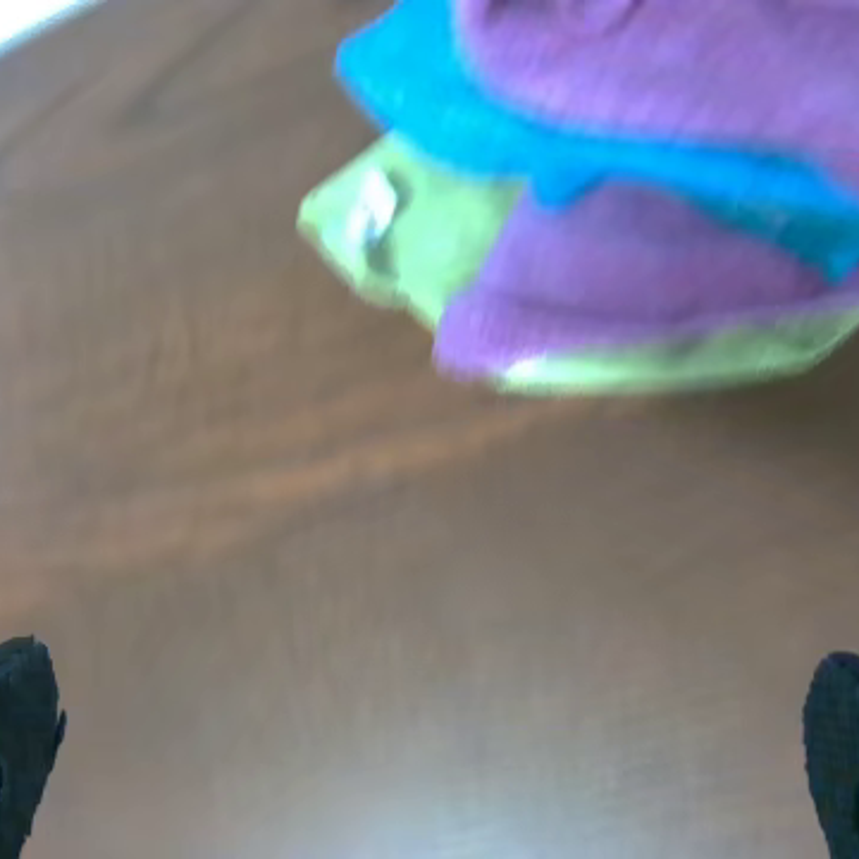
How far in the gripper's pointing direction does the cloth seen at <814, 99> lie beyond the fingertips?
[1] 140 mm
[2] 201 mm
[3] 68 mm
[4] 97 mm
-> [2]
Where is the cloth seen at <814, 99> left-right relative to the gripper fingers, and how far?
[1] right: 126 mm
[2] left: 126 mm
-> [1]
